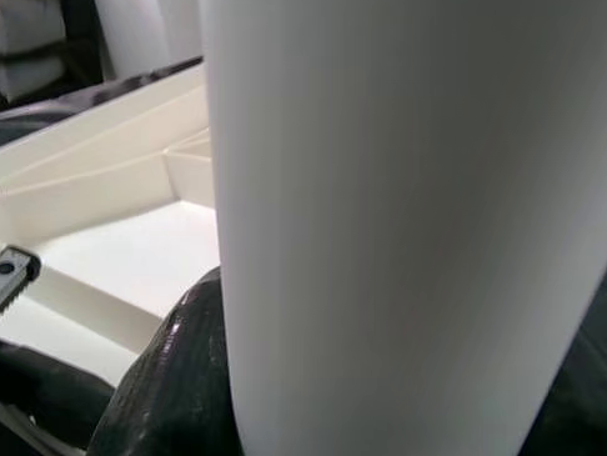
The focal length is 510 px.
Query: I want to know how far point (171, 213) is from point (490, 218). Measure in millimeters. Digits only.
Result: 283
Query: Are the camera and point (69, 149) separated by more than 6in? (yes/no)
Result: yes
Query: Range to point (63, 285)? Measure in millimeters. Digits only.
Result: 227
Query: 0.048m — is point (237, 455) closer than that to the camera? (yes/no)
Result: no
